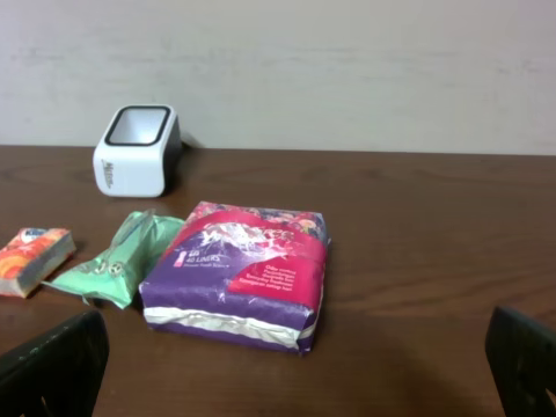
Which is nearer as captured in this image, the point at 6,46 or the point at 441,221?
the point at 441,221

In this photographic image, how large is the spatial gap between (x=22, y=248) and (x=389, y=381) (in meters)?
0.33

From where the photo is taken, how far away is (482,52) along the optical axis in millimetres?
506

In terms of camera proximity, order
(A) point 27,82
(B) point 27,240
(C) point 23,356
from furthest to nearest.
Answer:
(A) point 27,82, (B) point 27,240, (C) point 23,356

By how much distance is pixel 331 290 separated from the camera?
0.34 m

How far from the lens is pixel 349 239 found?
400mm

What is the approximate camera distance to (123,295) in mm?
294

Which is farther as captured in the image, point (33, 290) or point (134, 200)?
point (134, 200)

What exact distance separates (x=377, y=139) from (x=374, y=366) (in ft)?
1.29

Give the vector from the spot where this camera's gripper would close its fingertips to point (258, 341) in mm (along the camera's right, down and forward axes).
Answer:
(-17, 62, 178)

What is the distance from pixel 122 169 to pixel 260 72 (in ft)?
0.78

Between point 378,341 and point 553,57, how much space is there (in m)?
0.48

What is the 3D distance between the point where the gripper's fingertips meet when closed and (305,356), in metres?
0.20

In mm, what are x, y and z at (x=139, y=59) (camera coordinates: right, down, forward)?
(-202, -218, 554)

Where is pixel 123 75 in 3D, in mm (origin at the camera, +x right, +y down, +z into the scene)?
(-231, -199, 568)

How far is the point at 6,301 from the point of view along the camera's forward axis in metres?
0.33

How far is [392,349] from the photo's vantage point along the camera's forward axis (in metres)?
0.28

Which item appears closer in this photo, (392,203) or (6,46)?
(392,203)

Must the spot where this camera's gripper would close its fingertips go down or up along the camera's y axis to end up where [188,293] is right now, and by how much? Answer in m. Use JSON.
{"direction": "down", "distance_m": 0.025}

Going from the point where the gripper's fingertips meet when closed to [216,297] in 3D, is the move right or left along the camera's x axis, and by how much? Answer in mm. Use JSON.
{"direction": "left", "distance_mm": 46}

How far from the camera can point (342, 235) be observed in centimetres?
40.4

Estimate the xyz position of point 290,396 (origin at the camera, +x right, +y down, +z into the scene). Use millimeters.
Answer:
(8, 126, 251)

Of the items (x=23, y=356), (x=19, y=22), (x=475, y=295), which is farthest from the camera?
(x=19, y=22)

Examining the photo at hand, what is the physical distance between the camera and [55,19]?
536 millimetres

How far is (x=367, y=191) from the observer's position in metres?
0.48

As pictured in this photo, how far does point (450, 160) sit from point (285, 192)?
26.7 centimetres

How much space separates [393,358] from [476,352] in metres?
0.06
